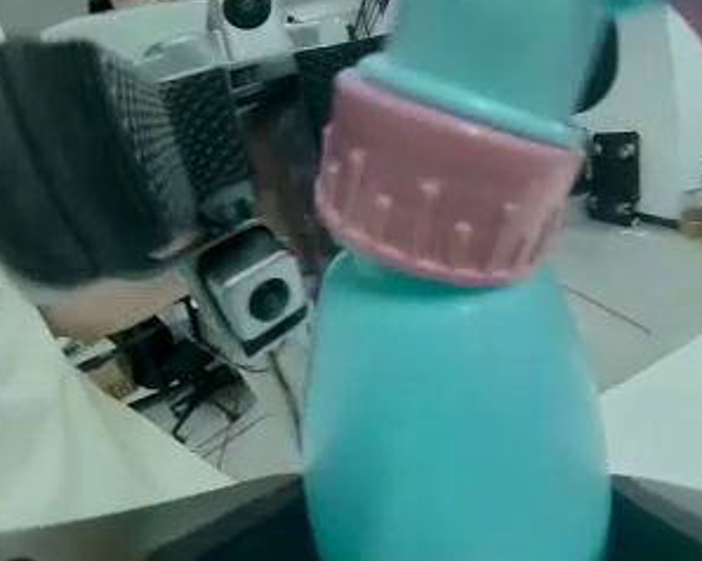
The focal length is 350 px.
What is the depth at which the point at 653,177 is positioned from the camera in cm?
245.6

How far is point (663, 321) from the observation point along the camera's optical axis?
4.986 feet

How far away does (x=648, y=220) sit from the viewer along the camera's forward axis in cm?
264.8

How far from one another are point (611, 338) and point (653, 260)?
3.617 ft

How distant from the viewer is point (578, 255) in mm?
2623

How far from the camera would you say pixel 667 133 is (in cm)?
215.1

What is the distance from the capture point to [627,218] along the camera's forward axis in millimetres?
2798

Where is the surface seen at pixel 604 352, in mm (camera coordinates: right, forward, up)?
(1344, 1556, -384)

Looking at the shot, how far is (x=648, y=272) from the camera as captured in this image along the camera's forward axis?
1.989 metres

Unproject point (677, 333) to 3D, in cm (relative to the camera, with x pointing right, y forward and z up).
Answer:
(175.5, 138.8, -27.3)

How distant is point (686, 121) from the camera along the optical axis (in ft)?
6.532

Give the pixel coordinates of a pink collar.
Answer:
[434,187]
